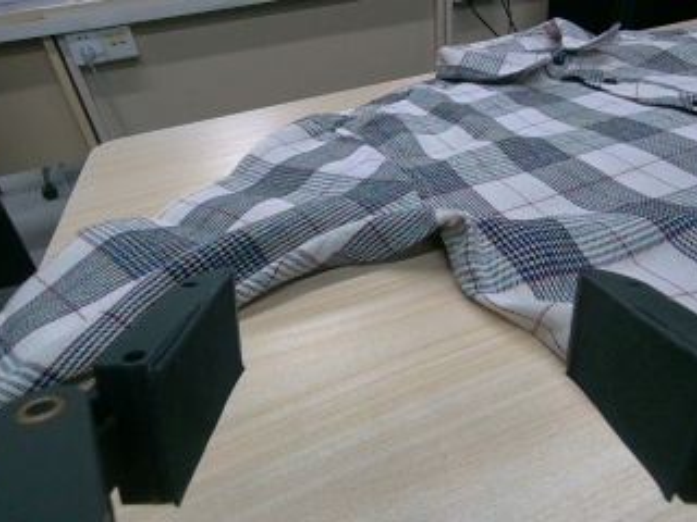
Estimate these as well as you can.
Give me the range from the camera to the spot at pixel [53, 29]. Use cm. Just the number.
130.0
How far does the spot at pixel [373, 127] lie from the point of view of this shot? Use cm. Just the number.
36.0
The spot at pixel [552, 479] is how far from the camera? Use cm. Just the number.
12.9
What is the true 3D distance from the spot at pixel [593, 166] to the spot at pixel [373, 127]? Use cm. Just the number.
16.0
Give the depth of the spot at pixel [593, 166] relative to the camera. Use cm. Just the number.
27.1
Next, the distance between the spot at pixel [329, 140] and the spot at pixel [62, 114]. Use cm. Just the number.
140.7
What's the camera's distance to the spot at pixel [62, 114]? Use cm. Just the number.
142.8
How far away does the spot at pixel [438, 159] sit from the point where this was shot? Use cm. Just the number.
29.8
